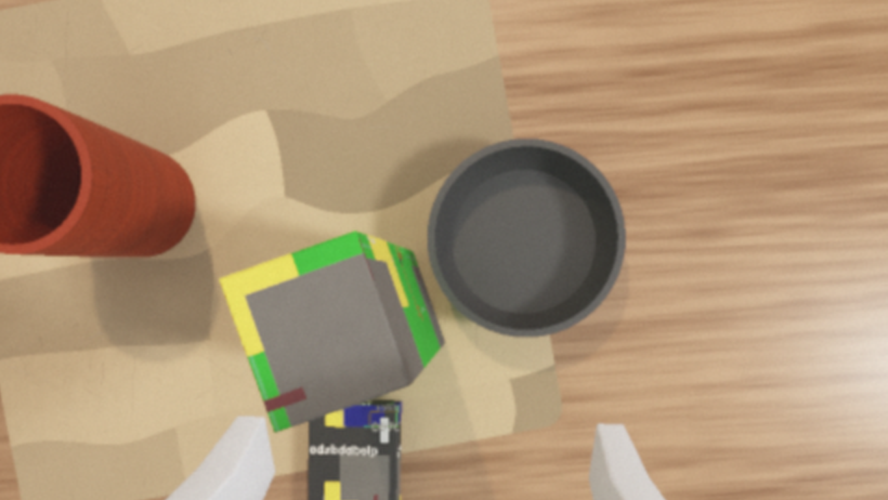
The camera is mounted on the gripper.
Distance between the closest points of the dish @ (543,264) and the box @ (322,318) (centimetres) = 0.9
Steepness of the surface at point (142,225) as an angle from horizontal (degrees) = 88
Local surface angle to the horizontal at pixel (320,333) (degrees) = 0
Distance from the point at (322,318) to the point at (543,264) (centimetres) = 14.3
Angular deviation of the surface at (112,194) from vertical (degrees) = 1
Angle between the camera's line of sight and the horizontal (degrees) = 84
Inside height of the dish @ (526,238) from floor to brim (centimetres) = 2.4
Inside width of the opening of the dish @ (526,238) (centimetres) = 8.7
